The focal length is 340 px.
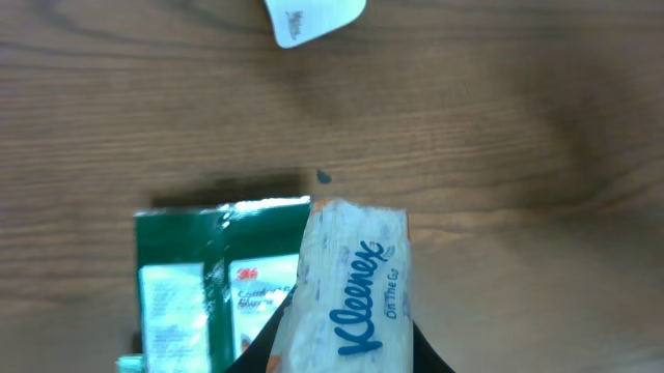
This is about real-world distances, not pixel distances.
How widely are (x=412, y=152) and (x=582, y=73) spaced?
8.20 inches

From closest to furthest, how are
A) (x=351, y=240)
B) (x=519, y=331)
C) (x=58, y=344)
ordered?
1. (x=351, y=240)
2. (x=58, y=344)
3. (x=519, y=331)

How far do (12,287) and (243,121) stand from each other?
0.23 meters

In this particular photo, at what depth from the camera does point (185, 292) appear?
25.3cm

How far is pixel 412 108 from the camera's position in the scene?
1.068 ft

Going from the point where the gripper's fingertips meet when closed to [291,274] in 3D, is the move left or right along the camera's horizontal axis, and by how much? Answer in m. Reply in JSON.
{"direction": "left", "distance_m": 0.033}

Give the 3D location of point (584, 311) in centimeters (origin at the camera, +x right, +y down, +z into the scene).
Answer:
(26.1, 13.0, 34.8)

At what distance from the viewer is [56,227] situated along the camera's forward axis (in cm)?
28.1

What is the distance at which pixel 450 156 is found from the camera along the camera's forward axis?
0.33 metres

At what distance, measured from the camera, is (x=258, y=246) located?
0.26 meters

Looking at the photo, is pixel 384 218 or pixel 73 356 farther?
pixel 73 356

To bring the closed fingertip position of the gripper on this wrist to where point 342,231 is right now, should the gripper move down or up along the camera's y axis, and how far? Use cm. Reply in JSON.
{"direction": "up", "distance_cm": 2.4}

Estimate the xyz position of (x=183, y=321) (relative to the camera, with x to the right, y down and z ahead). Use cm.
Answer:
(-11.4, 10.2, 25.2)

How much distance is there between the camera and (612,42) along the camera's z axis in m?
0.36

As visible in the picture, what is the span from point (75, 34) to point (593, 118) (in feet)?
1.66

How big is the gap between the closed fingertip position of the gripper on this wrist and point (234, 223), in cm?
18.4

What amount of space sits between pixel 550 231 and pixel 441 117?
0.538ft

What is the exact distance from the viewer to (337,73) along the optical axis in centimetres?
31.6

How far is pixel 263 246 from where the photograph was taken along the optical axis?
0.26m

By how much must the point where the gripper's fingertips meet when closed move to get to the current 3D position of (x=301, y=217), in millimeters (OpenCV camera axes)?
(-25, -10, 172)

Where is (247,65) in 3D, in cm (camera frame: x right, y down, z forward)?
(-7.9, -11.0, 30.5)

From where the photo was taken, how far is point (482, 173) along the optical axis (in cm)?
33.4

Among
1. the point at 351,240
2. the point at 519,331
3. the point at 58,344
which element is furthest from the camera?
the point at 519,331

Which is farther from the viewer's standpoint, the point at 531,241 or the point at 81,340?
the point at 531,241

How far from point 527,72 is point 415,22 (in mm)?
127
